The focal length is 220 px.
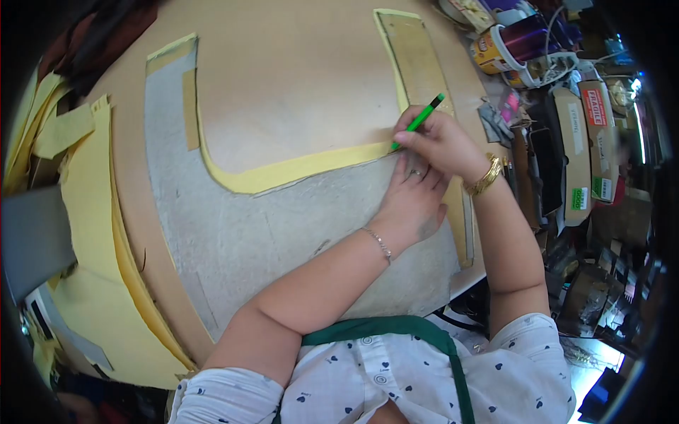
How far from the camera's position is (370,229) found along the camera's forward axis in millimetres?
249

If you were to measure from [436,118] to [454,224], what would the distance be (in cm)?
19.0

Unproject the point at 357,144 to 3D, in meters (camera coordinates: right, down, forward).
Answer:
(0.026, -0.091, 0.266)

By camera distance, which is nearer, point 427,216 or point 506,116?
point 427,216

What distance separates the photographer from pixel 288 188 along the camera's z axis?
252mm

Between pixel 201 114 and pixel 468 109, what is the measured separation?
41.1 centimetres

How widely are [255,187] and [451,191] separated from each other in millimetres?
287

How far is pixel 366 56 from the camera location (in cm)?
24.5

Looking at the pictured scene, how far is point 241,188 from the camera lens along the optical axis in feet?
0.795

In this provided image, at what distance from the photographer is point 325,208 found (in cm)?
26.8

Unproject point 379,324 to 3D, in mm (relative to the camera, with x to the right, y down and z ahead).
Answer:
(49, 126, 229)

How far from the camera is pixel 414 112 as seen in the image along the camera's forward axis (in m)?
0.213

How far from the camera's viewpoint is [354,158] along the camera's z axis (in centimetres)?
26.3

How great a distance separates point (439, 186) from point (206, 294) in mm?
358

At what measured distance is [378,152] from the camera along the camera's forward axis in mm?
270

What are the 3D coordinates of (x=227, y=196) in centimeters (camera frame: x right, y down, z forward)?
(-13.0, -2.4, 23.6)

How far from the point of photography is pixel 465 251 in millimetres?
327

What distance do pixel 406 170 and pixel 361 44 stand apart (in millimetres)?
197

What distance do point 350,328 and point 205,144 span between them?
28.1cm
